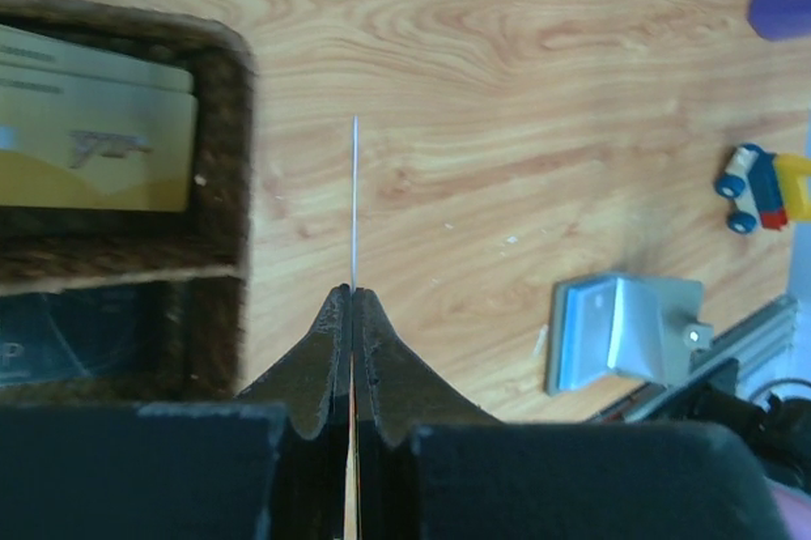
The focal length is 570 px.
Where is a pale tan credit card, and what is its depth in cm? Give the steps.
Pixel: (80, 140)
Edges: (77, 207), (82, 77)
Span in pixels = sqrt((82 - 77)^2 + (207 - 77)^2) = 130 px
Physical span ≈ 5.3 cm
Distance from the camera = focal length * physical span / span in pixels = 570 * 5.3 / 130 = 23.2 cm
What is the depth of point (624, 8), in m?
0.467
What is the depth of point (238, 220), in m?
0.231
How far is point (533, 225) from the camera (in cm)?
45.2
